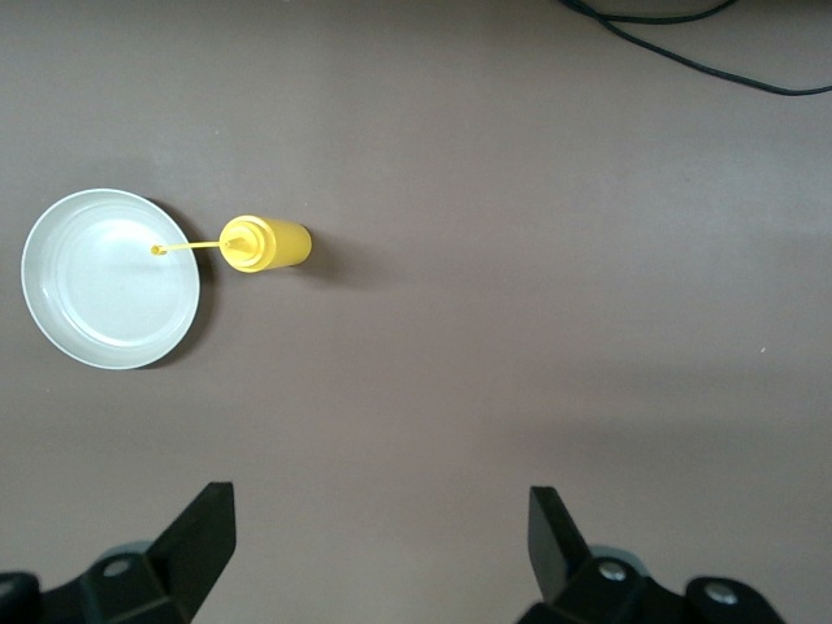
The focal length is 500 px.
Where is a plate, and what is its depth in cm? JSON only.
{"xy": [113, 304], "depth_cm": 56.9}
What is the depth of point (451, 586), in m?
0.599
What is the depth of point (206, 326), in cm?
57.3
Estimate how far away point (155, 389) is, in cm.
58.5
